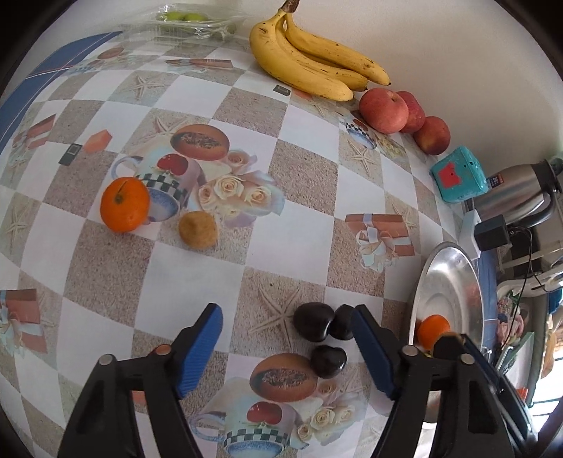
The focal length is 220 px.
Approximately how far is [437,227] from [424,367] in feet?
0.903

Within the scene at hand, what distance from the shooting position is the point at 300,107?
0.692 feet

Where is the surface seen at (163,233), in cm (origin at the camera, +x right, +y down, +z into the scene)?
(-8.5, -1.1, 13.3)

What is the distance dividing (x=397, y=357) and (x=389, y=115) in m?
0.288

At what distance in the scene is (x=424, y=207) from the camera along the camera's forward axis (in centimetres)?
25.6

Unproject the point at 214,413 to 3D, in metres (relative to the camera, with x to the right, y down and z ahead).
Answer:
(-0.048, 0.113, 0.111)

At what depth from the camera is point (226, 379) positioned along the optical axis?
12.3cm

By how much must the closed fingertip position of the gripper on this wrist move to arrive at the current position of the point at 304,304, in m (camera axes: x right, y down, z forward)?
(0.013, 0.004, 0.015)

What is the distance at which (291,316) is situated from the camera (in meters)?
0.152

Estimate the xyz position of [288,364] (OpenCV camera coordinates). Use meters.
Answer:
(0.002, 0.084, 0.141)

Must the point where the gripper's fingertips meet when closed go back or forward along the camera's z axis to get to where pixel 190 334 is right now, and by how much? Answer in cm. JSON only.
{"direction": "back", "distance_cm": 5.2}

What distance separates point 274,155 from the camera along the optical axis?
18.1cm

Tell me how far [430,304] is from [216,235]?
0.249 m

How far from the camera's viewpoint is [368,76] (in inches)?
9.26

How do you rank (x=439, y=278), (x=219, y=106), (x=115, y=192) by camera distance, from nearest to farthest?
1. (x=115, y=192)
2. (x=219, y=106)
3. (x=439, y=278)

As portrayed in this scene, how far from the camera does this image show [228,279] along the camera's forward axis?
5.60 inches

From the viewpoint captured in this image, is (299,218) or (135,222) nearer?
(135,222)

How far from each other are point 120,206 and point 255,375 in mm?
142

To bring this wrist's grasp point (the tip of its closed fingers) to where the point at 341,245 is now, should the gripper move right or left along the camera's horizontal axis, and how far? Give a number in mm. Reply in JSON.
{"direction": "right", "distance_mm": 49}

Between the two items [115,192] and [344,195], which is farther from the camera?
[344,195]

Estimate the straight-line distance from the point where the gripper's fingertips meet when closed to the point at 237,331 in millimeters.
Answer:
38

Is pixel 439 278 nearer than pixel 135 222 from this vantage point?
No

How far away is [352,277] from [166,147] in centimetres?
19.4

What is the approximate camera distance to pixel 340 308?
14.9 cm

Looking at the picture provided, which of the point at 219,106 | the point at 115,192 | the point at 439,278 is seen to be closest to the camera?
the point at 115,192

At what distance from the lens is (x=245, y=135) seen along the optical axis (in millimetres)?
175

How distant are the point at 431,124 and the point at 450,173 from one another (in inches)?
3.96
